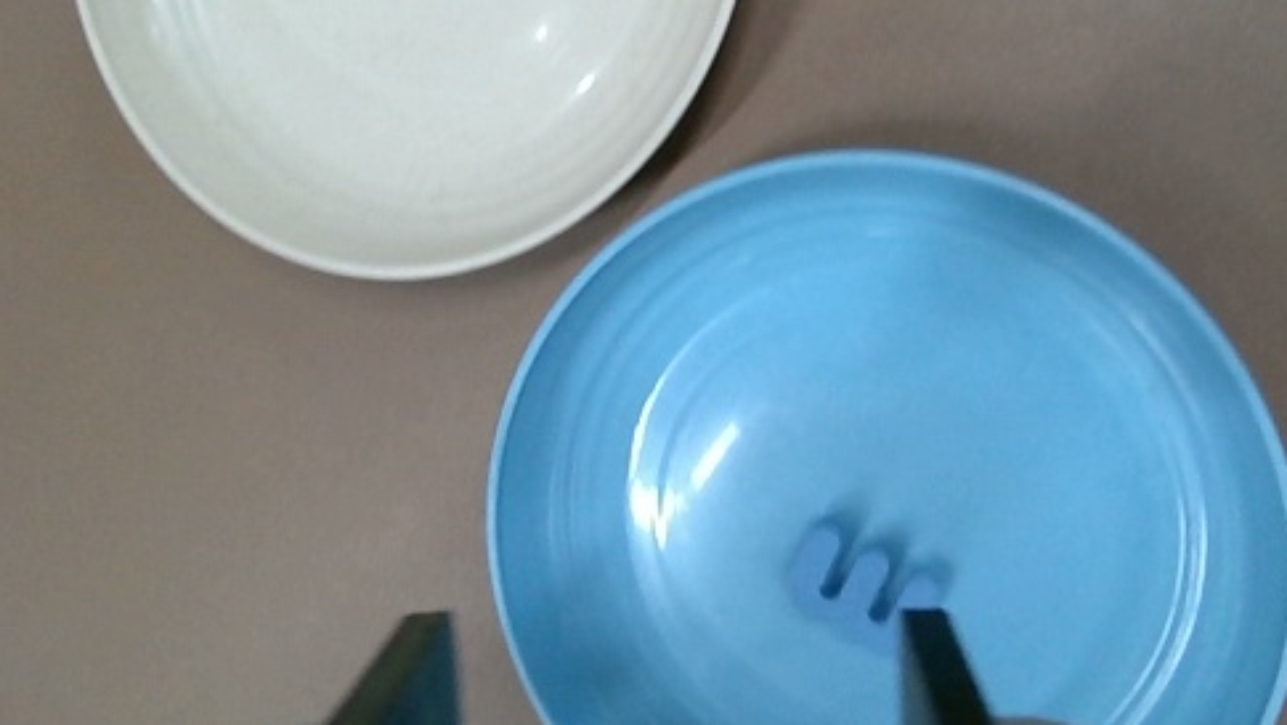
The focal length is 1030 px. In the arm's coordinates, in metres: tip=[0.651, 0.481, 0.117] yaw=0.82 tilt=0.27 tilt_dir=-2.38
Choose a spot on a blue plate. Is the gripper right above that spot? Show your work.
Blue plate: pixel (855, 386)
Spot straight below the gripper: (818, 449)
Offset right in the image ≈ 0.011 m
Offset up in the image ≈ 0.018 m
Image right, in the arm's axes = (cos(yaw), sin(yaw)) = (cos(0.82), sin(0.82)) = (0.682, 0.731)
Image up, in the arm's axes = (-sin(yaw), cos(yaw)) = (-0.731, 0.682)
Move = offset right × image right + offset up × image up = 0.011 × (0.682, 0.731) + 0.018 × (-0.731, 0.682) = (-0.006, 0.020) m
Goal = tip + move = (0.651, 0.481) + (-0.006, 0.020) = (0.645, 0.501) m
Length of the move = √((-0.006)² + 0.020²) = 0.021 m
Lined up (within 0.02 m)? 0.021 ≥ 0.02, so no
